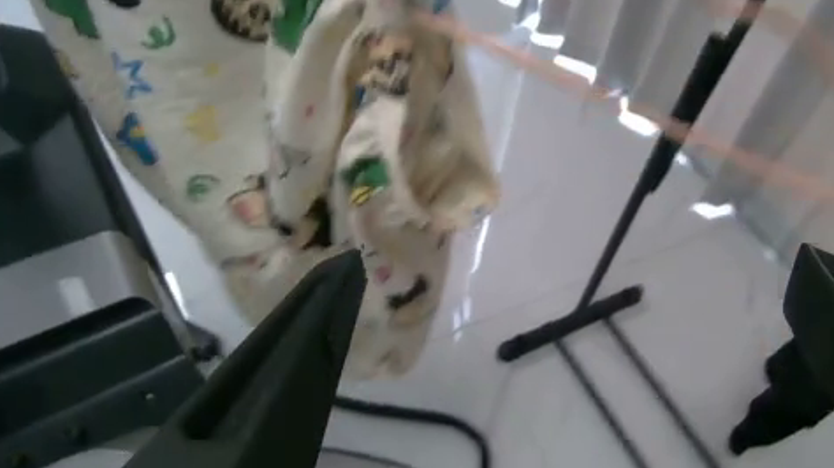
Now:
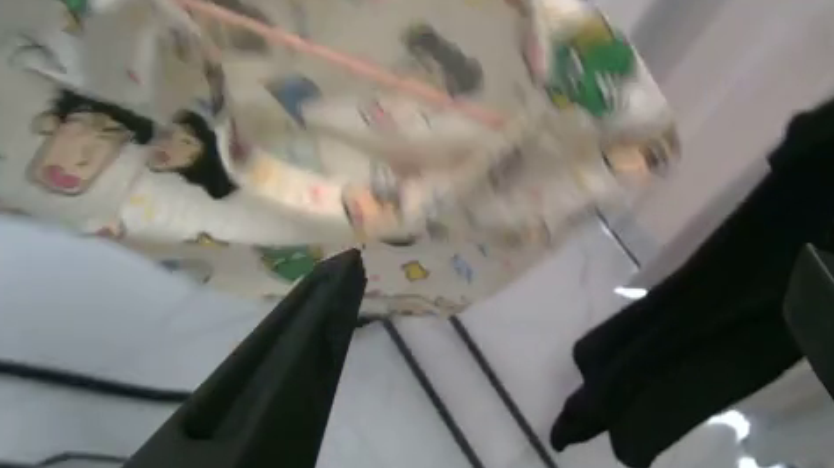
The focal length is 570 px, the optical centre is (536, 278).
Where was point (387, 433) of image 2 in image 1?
[566, 453]
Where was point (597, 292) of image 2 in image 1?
[764, 316]
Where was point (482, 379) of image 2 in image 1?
[655, 402]
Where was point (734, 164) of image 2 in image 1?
out of view
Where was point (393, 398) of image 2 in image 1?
[569, 419]
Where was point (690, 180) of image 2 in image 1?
out of view
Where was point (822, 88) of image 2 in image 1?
out of view
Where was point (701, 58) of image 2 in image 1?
out of view
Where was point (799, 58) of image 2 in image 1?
out of view
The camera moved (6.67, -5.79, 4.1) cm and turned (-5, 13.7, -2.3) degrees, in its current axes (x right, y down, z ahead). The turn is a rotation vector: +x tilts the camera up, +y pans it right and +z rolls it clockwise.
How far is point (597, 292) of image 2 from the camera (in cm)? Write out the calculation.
Same point in image 1: (764, 316)
Lens distortion: small
Corrected for the turn = (764, 316) rotated by (5, -13.7, 2.3) degrees = (616, 271)
Parallax in y = 271 - 292 = -21 px
Pixels from centre = 271 - 278 = -7 px
Depth = (focal length * move down - pixels from centre * move ahead) / parallax = (570 * (-5.79) - (-7) * 4.1) / (-21) = (-3300.3 - (-28.7)) / (-21) = -3271.6 / (-21) = 155.8 cm
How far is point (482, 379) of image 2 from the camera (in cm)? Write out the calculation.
Same point in image 1: (655, 402)
Lens distortion: small
Corrected for the turn = (655, 402) rotated by (5, -13.7, 2.3) degrees = (512, 350)
Parallax in x = 512 - 482 = 30 px
Pixels from centre = 512 - 536 = -24 px
Depth = (focal length * move right - pixels from centre * move ahead) / parallax = (570 * 6.67 - (-24) * 4.1) / 30 = (3801.9 - (-98.4)) / 30 = 3900.3 / 30 = 130.0 cm
